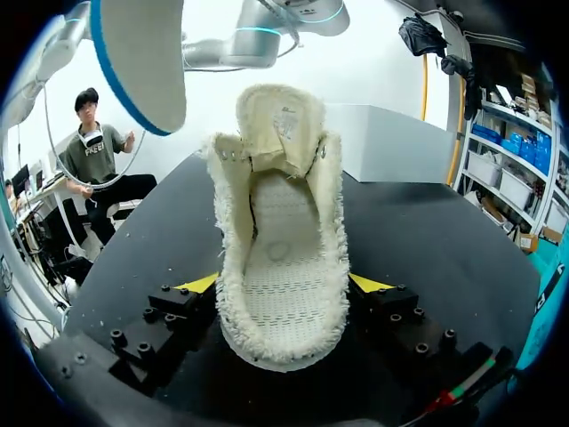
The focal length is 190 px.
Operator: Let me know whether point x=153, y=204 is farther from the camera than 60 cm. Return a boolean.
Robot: false
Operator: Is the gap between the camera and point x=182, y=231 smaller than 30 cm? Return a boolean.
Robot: true
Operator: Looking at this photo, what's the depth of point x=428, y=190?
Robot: around 31.4 cm
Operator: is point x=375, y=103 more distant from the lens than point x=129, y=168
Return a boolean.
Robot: false
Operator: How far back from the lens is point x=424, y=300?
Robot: around 11.0 cm
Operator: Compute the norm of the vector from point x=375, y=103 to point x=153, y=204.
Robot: around 146.2 cm
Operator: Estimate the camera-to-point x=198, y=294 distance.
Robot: around 7.6 cm
